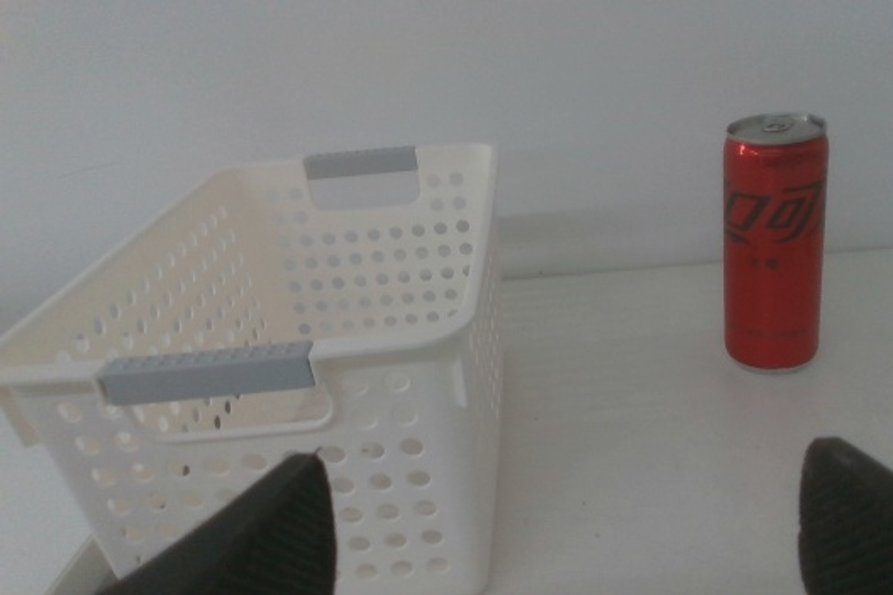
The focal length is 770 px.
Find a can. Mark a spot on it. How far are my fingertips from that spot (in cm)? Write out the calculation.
Where the fingertips would meet: pixel (567, 505), depth: about 11.9 cm
Can: pixel (775, 243), depth: about 41.0 cm
Ahead = object depth - fingertip depth = 41.0 - 11.9 = 29.1 cm
Right of the fingertips: about 12.1 cm
Down from the fingertips: about -6.4 cm
Straight-line distance = sqrt(ahead^2 + right^2 + down^2) = sqrt(29.1^2 + 12.1^2 + (-6.4)^2) = 32.2 cm
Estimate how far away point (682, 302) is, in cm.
58.7
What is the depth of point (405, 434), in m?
0.29
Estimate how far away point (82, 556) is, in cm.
38.6
